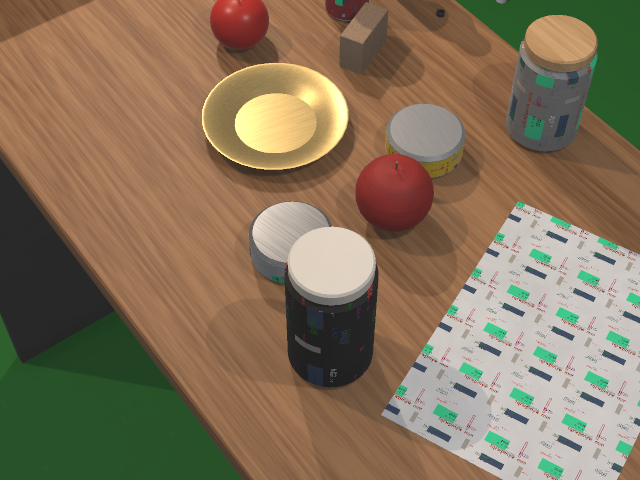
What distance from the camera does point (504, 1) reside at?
274.8 centimetres

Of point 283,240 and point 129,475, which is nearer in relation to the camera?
point 283,240

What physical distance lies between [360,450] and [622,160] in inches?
17.90

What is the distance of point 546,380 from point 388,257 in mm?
203

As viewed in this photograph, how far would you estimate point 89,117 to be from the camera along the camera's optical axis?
124.0 cm

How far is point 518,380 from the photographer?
1.035m

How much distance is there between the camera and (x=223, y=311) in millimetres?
1082

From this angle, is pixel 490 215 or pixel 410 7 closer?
pixel 490 215

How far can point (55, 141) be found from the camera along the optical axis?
1.218 m

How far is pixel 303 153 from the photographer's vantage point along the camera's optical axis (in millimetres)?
1193

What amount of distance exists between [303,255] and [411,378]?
18.4 centimetres

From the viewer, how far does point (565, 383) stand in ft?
3.390

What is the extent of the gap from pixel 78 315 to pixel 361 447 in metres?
1.245

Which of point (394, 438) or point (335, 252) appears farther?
point (394, 438)

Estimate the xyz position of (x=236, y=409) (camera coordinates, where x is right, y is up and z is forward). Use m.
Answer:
(-0.077, -0.157, 1.017)

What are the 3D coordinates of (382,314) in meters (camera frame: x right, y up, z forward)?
(0.061, -0.073, 1.080)

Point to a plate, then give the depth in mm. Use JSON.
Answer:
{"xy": [275, 116], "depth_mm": 1236}

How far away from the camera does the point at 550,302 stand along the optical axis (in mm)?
1088
